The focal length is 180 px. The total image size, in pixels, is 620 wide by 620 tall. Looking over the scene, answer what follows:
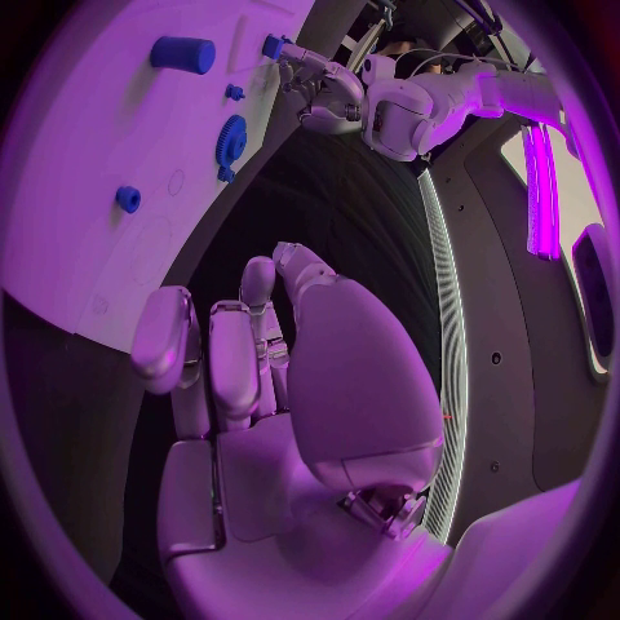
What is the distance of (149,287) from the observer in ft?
0.52

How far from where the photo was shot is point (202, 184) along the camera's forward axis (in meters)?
0.18

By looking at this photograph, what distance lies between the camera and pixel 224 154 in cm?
17.6

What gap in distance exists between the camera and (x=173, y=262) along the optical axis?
0.21m

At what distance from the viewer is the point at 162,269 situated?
0.17m

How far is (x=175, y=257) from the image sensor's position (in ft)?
0.64

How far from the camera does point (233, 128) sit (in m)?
0.16

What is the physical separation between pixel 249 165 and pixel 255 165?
44mm

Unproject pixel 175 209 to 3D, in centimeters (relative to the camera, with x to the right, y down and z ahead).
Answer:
(-14.6, -8.9, 15.0)

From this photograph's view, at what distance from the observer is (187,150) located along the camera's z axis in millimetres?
121

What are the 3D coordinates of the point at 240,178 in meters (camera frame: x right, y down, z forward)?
(-0.148, -0.241, 0.341)

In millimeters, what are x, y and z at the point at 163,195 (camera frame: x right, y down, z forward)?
(-136, -88, 120)

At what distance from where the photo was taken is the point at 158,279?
0.17 m
